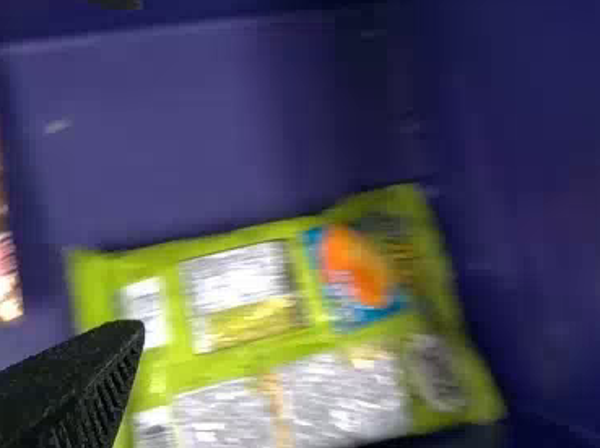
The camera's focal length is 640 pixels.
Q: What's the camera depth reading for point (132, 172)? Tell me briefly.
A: Depth: 42 centimeters.
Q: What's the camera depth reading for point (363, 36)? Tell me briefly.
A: Depth: 44 centimeters.
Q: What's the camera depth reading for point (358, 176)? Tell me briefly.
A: Depth: 44 centimeters.
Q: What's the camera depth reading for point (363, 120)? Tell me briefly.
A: Depth: 44 centimeters.
